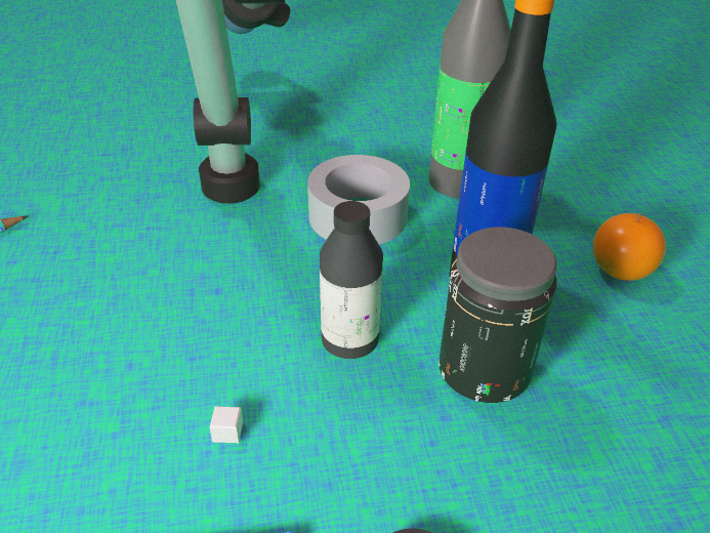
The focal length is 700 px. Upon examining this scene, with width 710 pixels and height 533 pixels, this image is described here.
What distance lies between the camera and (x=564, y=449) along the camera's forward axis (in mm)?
577

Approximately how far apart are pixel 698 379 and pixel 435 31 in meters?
0.821

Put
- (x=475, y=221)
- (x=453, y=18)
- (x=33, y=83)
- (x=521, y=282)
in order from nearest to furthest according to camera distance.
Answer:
(x=521, y=282) → (x=475, y=221) → (x=453, y=18) → (x=33, y=83)

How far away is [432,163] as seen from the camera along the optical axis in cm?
85.4

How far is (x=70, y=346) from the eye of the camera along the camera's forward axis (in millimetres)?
659

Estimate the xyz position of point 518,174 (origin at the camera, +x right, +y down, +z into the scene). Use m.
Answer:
(0.144, -0.081, 0.616)

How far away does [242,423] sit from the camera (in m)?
0.591

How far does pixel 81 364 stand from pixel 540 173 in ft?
1.470

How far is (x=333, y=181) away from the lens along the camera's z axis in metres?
0.820

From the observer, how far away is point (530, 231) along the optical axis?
67.3 cm

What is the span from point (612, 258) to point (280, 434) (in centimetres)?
37.7

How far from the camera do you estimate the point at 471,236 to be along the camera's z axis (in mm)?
572

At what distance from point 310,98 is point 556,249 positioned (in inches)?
17.86

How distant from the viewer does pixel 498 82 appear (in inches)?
23.33

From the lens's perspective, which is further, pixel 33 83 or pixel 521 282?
pixel 33 83

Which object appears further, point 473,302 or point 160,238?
point 160,238

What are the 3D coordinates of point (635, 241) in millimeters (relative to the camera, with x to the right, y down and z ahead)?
(281, -25, 698)
